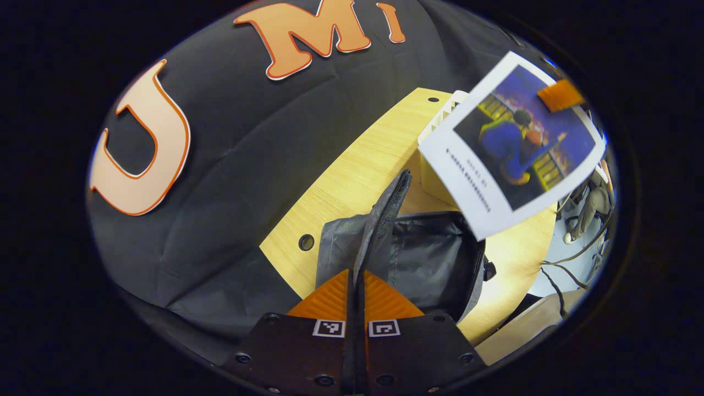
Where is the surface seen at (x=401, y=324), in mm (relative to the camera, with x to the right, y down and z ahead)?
(25, 68, 62)

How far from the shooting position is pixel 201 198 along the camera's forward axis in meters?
0.28

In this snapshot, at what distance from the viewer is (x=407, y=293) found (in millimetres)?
315

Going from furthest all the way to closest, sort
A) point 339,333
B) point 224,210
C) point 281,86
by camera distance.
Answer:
point 224,210
point 281,86
point 339,333

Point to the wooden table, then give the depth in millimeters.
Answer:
(352, 176), 575 millimeters

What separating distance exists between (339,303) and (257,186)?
0.41m

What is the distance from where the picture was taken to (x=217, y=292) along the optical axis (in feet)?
1.29

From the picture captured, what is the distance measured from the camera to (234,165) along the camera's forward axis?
0.32m

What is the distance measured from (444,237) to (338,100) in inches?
19.80

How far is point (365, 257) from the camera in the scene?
0.13 metres

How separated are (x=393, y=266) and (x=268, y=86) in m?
0.51

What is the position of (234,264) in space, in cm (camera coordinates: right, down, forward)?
(-39.3, 24.5, 46.1)

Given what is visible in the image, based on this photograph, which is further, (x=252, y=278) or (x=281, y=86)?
(x=252, y=278)

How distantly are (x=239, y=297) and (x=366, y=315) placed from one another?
2.185ft

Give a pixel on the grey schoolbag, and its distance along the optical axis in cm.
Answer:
(423,259), 35.0 cm

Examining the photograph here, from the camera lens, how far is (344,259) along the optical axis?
1.297 ft

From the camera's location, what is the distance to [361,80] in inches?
17.19

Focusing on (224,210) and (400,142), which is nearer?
(224,210)

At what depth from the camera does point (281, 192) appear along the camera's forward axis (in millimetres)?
494
